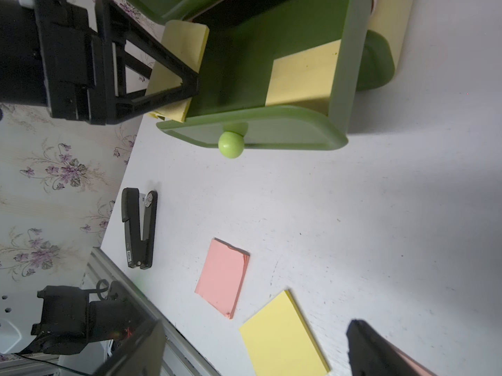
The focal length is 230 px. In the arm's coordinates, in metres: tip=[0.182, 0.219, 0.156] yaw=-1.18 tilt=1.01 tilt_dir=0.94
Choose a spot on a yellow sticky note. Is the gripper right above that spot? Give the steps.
Yellow sticky note: pixel (285, 356)
Spot straight below the gripper: (360, 310)
Offset right in the image: about -0.077 m
Offset up in the image: about -0.044 m
Image right, in the arm's axes = (cos(yaw), sin(yaw)) = (cos(-1.18), sin(-1.18)) = (0.381, -0.925)
Image up, in the arm's axes = (-sin(yaw), cos(yaw)) = (0.925, 0.381)
Move = offset right * image right + offset up * image up = -0.077 * (0.381, -0.925) + (-0.044) * (0.925, 0.381) = (-0.070, 0.054) m
Target = tip + move = (0.182, 0.219) + (-0.070, 0.054) = (0.112, 0.273) m
Length of the move = sqrt((-0.070)^2 + 0.054^2) = 0.088 m
Lined up (within 0.02 m)? 0.088 >= 0.02, so no
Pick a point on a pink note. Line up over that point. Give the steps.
Pink note: pixel (220, 280)
Spot straight below the gripper: (360, 310)
Offset right in the image: about -0.172 m
Offset up in the image: about 0.024 m
Image right, in the arm's axes = (cos(yaw), sin(yaw)) = (cos(-1.18), sin(-1.18)) = (0.381, -0.925)
Image up, in the arm's axes = (-sin(yaw), cos(yaw)) = (0.925, 0.381)
Move = offset right * image right + offset up * image up = -0.172 * (0.381, -0.925) + 0.024 * (0.925, 0.381) = (-0.043, 0.168) m
Target = tip + move = (0.182, 0.219) + (-0.043, 0.168) = (0.139, 0.387) m
Length of the move = sqrt((-0.043)^2 + 0.168^2) = 0.173 m
Lined up to begin with (within 0.02 m)? 0.173 >= 0.02, so no
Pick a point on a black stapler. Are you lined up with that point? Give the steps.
Black stapler: pixel (139, 247)
Spot straight below the gripper: (360, 310)
Offset right in the image: about -0.371 m
Offset up in the image: about 0.081 m
Image right, in the arm's axes = (cos(yaw), sin(yaw)) = (cos(-1.18), sin(-1.18)) = (0.381, -0.925)
Image up, in the arm's axes = (-sin(yaw), cos(yaw)) = (0.925, 0.381)
Move = offset right * image right + offset up * image up = -0.371 * (0.381, -0.925) + 0.081 * (0.925, 0.381) = (-0.066, 0.374) m
Target = tip + move = (0.182, 0.219) + (-0.066, 0.374) = (0.116, 0.593) m
Length of the move = sqrt((-0.066)^2 + 0.374^2) = 0.380 m
Lined up (within 0.02 m)? 0.380 >= 0.02, so no
